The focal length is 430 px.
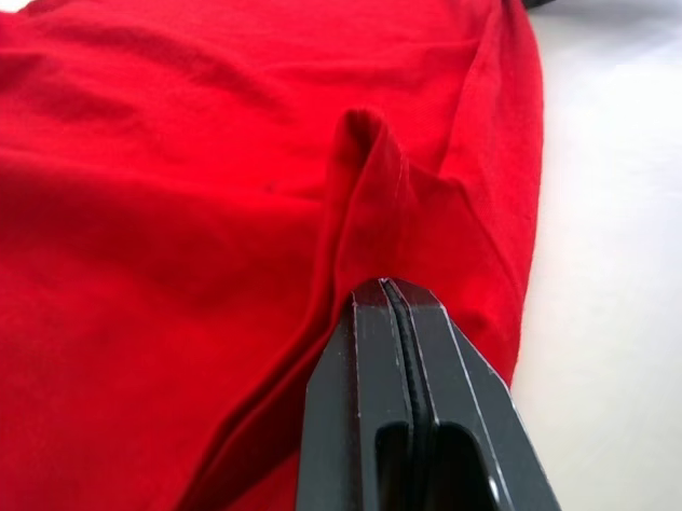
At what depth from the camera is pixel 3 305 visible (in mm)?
117

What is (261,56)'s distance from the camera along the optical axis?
0.647 feet

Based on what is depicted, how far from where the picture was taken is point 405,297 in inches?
3.06

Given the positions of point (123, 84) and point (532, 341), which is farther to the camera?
point (123, 84)

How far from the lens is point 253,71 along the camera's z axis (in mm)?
187

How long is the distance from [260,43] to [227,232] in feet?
0.421

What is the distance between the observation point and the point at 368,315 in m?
0.072

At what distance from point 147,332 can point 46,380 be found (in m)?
0.027

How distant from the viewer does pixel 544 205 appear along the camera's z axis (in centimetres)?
14.7

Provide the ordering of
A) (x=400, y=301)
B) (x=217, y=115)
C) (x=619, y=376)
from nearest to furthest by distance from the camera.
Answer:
1. (x=400, y=301)
2. (x=619, y=376)
3. (x=217, y=115)

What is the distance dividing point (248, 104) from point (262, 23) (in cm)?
7.0

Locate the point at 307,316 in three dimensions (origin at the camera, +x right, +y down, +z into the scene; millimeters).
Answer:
(-7, 12, 87)

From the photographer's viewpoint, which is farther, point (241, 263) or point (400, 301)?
point (241, 263)

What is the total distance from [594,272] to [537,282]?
2.2 cm

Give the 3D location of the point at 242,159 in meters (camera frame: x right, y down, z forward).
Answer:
(-0.036, -0.036, 0.156)

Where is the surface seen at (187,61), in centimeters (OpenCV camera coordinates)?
(-7.0, -8.9, 19.2)

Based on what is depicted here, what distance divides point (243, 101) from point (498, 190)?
0.111 meters

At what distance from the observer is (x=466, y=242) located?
116 mm

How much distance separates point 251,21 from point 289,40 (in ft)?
0.098

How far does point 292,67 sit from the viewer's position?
19.1 centimetres

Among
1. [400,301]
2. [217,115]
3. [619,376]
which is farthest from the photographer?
[217,115]

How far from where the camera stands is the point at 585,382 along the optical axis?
10.8cm

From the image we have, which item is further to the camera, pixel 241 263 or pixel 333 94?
pixel 333 94
